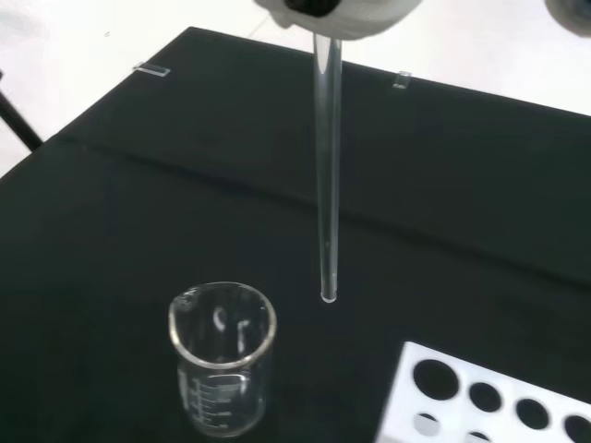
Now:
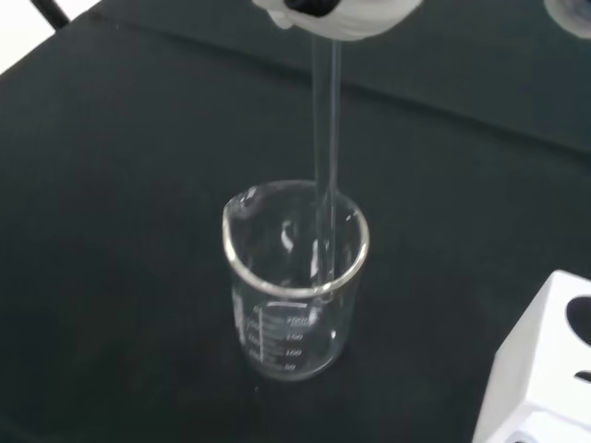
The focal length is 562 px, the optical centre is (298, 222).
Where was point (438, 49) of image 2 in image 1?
[347, 163]
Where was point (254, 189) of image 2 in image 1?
[194, 289]
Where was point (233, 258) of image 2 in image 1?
[176, 342]
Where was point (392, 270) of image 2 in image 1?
[306, 345]
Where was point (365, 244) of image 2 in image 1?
[273, 325]
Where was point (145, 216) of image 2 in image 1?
[108, 309]
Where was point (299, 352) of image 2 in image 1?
[229, 413]
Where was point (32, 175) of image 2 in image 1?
[14, 278]
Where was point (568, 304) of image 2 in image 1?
[414, 366]
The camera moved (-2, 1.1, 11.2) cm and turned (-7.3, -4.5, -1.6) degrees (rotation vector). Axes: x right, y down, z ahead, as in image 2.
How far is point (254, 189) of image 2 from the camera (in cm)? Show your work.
In image 1: (194, 289)
Lens distortion: small
Without the rotation = (194, 289) rotated by (7.3, 4.5, 1.6) degrees = (239, 214)
Disparity in y = 214 - 189 = 25 px
Pixels from centre = 214 - 222 = -8 px
Depth = (focal length × move down - pixels from centre × move ahead) / disparity = (562 × 1.1 - (-8) × 11.2) / 25 = (618.2 - (-89.6)) / 25 = 707.8 / 25 = 28.3 cm
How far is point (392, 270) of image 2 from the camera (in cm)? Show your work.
In image 1: (306, 345)
Lens distortion: small
Without the rotation = (306, 345) rotated by (7.3, 4.5, 1.6) degrees = (347, 273)
Disparity in x = 347 - 392 = -45 px
Pixels from centre = 347 - 298 = 49 px
Depth = (focal length × move right - pixels from centre × move ahead) / disparity = (562 × (-2) - 49 × 11.2) / (-45) = (-1124 - 548.8) / (-45) = -1672.8 / (-45) = 37.2 cm
